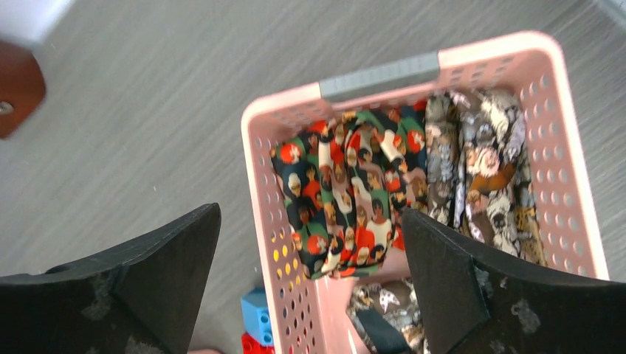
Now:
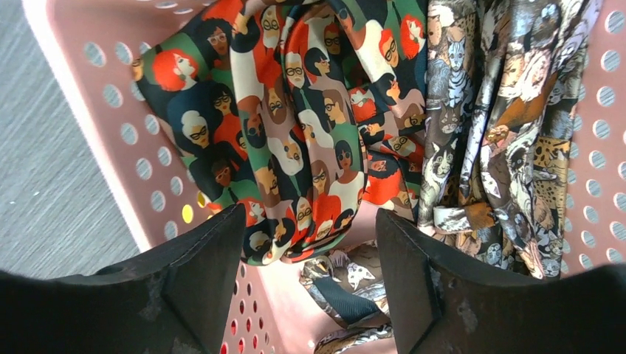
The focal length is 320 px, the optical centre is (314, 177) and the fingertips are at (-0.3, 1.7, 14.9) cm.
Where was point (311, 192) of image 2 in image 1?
[355, 225]
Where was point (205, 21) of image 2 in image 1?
[307, 132]
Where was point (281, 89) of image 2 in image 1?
[343, 167]
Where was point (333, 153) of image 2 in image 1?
[370, 204]
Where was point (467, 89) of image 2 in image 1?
[454, 171]
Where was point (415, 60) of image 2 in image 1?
[418, 153]
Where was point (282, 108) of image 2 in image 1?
[342, 175]
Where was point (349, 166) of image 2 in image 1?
[381, 214]
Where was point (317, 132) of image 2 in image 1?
[361, 190]
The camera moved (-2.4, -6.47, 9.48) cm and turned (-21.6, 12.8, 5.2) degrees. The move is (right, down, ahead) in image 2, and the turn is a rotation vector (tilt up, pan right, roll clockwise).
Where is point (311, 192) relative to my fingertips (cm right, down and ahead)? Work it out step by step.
In image 1: (355, 225)
Lens distortion: small
With the camera's turn undone = (355, 225) rotated by (21.6, -12.8, -5.2) degrees = (281, 102)
Parallax in y = 102 − 192 = -90 px
Pixels from centre = 102 − 177 = -75 px
Depth = (focal length × move down − pixels from centre × move ahead) ÷ parallax = (320 × (-6.47) − (-75) × 9.48) ÷ (-90) = (-2070.4 − (-711)) ÷ (-90) = -1359.4 ÷ (-90) = 15.1 cm
Right of the camera = (x − centre x) × depth ÷ focal length = (311 − 314) × 15.1 ÷ 320 = -0.1 cm
Down from the camera = (y − centre y) × depth ÷ focal length = (192 − 177) × 15.1 ÷ 320 = 0.7 cm
Offset = (right, down, depth) − fingertips = (-0.1, 0.7, 15.1) − (-0.3, 1.7, 14.9) = (0.2, -1.0, 0.2) cm
Would closing now pinch that exact spot? maybe
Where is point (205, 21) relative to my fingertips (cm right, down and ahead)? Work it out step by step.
In image 1: (307, 132)
Lens distortion: small
With the camera's turn undone = (307, 132) rotated by (21.6, -12.8, -5.2) degrees = (216, -5)
Parallax in y = -5 − 21 = -26 px
Pixels from centre = -5 − 177 = -182 px
Depth = (focal length × move down − pixels from centre × move ahead) ÷ parallax = (320 × (-6.47) − (-182) × 9.48) ÷ (-26) = (-2070.4 − (-1725.36)) ÷ (-26) = -345.04 ÷ (-26) = 13.3 cm
Right of the camera = (x − centre x) × depth ÷ focal length = (205 − 314) × 13.3 ÷ 320 = -4.5 cm
Down from the camera = (y − centre y) × depth ÷ focal length = (21 − 177) × 13.3 ÷ 320 = -6.5 cm
Offset = (right, down, depth) − fingertips = (-4.5, -6.5, 13.3) − (-0.3, 1.7, 14.9) = (-4.2, -8.2, -1.6) cm
Would closing now pinch that exact spot? no
